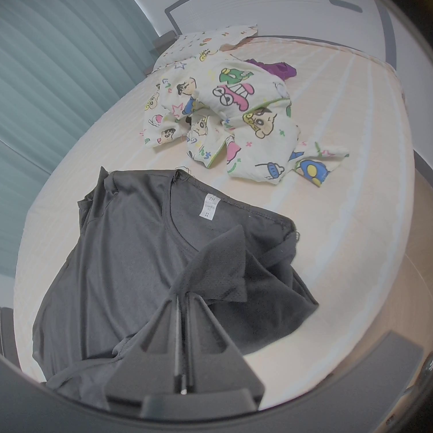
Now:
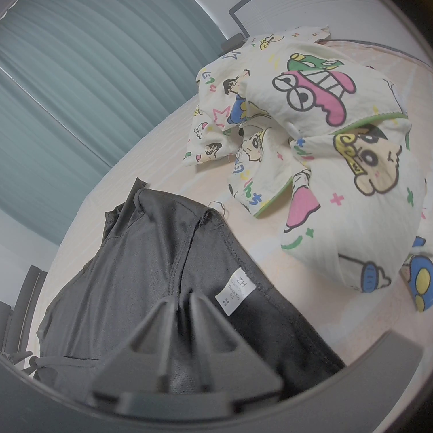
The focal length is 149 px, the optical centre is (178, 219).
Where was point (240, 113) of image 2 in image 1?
[191, 107]
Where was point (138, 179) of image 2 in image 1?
[102, 168]
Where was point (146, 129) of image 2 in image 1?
[81, 129]
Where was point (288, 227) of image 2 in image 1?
[228, 161]
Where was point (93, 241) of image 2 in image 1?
[65, 237]
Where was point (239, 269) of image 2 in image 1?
[208, 194]
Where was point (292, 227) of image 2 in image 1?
[230, 160]
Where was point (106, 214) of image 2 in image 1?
[79, 202]
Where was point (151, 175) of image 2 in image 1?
[111, 164]
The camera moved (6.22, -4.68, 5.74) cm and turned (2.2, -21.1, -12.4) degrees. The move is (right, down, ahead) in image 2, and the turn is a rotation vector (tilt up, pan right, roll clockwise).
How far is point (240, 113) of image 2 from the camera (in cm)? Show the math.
In image 1: (191, 107)
Lens distortion: too large to triangulate
Depth by eye ≈ 10.8 cm
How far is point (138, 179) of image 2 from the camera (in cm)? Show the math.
In image 1: (102, 168)
Lens distortion: too large to triangulate
Depth by eye ≈ 31.0 cm
